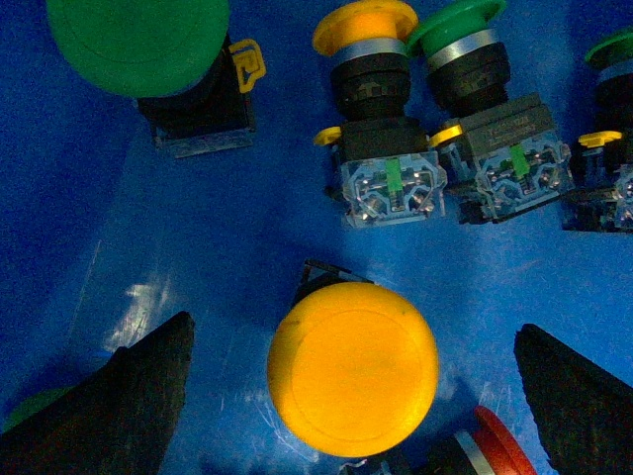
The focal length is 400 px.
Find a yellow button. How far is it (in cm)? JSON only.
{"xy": [353, 369], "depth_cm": 8.2}
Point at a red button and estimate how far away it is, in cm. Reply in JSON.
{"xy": [484, 446], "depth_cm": 13.9}
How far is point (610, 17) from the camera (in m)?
0.176
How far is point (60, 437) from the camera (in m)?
0.060
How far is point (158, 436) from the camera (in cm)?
8.3
